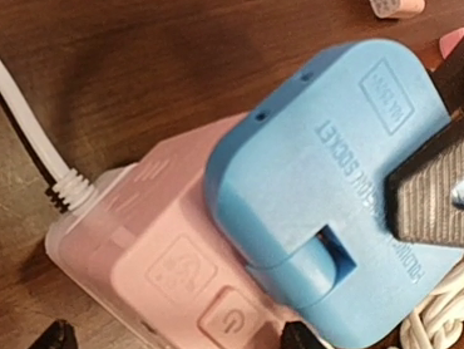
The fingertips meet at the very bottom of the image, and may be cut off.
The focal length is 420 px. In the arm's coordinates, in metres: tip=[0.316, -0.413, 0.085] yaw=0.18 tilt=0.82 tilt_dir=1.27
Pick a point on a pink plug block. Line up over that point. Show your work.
Pink plug block: pixel (147, 252)
Where the gripper would land: (178, 342)
Gap right in the picture ≈ -0.013 m
Gap up in the picture ≈ 0.023 m
Picture right, in the arm's axes = (cos(yaw), sin(yaw)) = (cos(0.18), sin(0.18)) = (0.984, 0.179)
Picture up, in the arm's axes = (-sin(yaw), cos(yaw)) = (-0.179, 0.984)
Move = gap right · picture right + gap up · picture up = -0.013 · (0.984, 0.179) + 0.023 · (-0.179, 0.984) = (-0.017, 0.020) m
Goal = tip + move = (0.316, -0.413) + (-0.017, 0.020) = (0.299, -0.393) m
Distance to move = √((-0.017)² + 0.020²) = 0.026 m
Lined up already (within 0.02 m)? 0.026 ≥ 0.02, so no
